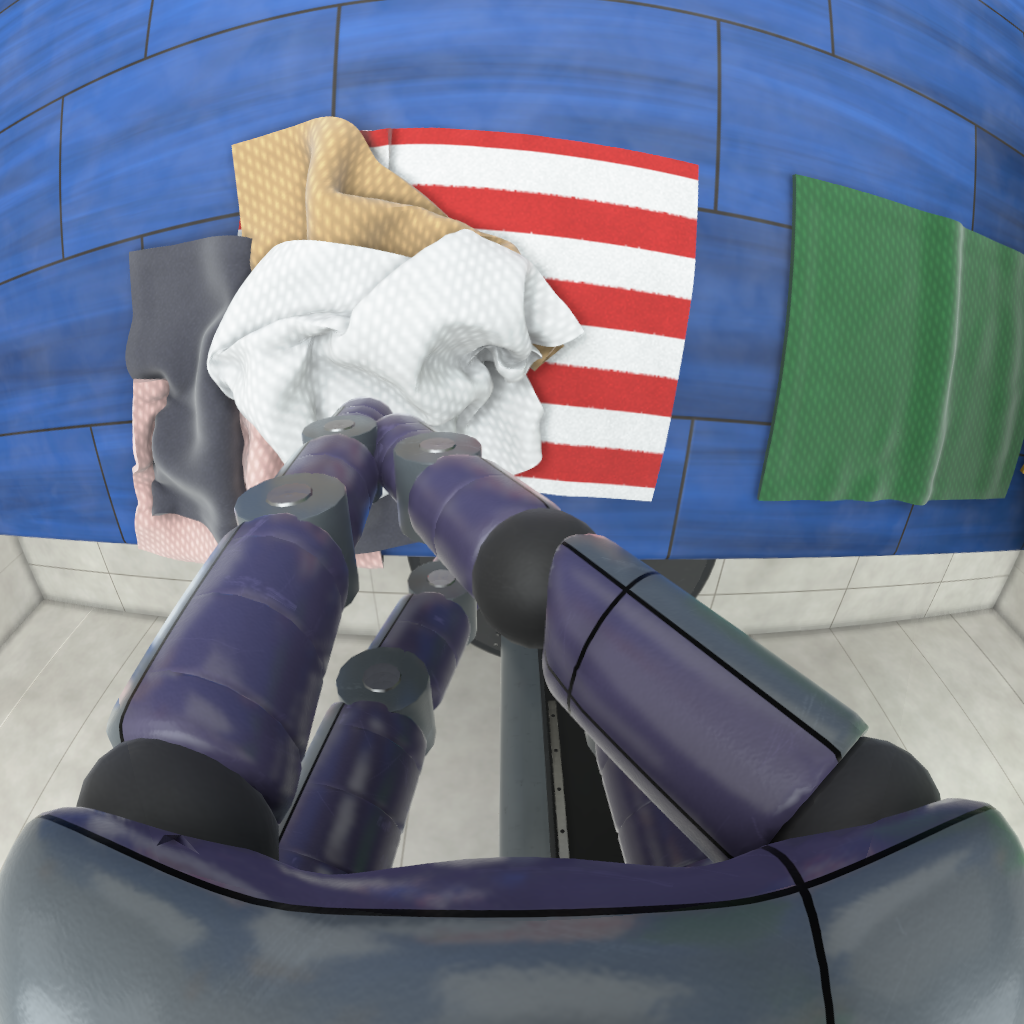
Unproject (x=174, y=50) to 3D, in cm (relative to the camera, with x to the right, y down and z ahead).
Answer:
(-21.3, -29.2, 18.5)

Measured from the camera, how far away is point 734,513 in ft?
1.135

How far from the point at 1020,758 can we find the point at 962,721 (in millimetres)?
234

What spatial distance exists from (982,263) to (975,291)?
0.94 inches

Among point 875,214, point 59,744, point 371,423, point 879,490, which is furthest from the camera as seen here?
point 59,744

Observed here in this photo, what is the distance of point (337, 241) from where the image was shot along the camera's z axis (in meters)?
0.224

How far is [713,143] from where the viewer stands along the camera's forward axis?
0.231 metres

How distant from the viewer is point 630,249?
0.865 ft

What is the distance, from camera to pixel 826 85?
0.666 feet

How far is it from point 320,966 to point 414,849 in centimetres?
102.3

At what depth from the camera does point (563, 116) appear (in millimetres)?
227

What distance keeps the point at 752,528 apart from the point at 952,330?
0.216 m

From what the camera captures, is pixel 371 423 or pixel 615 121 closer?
pixel 371 423

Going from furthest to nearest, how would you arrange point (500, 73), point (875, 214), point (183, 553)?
point (183, 553) → point (875, 214) → point (500, 73)

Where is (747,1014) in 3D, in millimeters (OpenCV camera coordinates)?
(13, 28, 17)

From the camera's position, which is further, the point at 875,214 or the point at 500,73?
the point at 875,214

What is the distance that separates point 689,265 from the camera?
10.49 inches

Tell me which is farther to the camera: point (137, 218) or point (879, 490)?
point (879, 490)

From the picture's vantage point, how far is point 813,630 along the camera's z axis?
1382 mm

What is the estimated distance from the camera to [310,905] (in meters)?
0.027

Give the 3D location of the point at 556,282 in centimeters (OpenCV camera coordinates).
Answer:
(2.5, -12.9, 27.4)

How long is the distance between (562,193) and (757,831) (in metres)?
0.294

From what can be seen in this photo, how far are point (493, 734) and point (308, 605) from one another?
1129mm
